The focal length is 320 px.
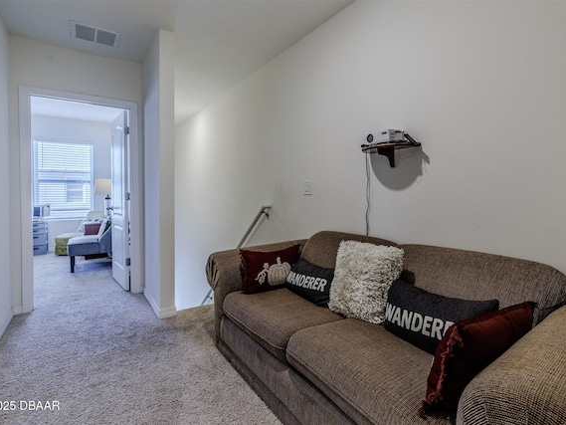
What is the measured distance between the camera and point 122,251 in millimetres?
3800

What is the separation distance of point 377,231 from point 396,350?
0.98 m

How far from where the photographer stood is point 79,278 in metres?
4.34

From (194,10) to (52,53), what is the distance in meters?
1.67

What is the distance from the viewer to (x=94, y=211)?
6.76 m

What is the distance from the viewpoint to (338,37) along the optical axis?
252 cm

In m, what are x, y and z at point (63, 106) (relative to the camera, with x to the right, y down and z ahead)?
(-3.78, -1.82, 5.72)

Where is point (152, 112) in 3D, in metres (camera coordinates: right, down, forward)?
(-1.22, -0.94, 3.09)

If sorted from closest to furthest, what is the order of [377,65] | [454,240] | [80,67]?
1. [454,240]
2. [377,65]
3. [80,67]

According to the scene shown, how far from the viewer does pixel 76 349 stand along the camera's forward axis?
2353 millimetres

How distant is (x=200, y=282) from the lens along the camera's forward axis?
5013 millimetres

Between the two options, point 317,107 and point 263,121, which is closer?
point 317,107

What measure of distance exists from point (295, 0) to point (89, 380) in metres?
2.88

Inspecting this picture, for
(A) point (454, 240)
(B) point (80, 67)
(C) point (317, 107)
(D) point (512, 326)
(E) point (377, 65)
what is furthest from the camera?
(B) point (80, 67)

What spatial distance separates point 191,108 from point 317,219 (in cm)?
355

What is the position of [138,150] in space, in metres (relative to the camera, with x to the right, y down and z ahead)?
(-1.56, -0.67, 3.56)

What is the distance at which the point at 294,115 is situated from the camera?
3.04 m

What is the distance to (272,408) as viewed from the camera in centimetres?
168

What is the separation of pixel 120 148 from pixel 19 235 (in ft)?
4.37

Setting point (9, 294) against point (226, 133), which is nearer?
point (9, 294)

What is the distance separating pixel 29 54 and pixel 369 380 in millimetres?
3894

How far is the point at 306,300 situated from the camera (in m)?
2.05

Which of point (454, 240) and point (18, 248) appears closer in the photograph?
point (454, 240)
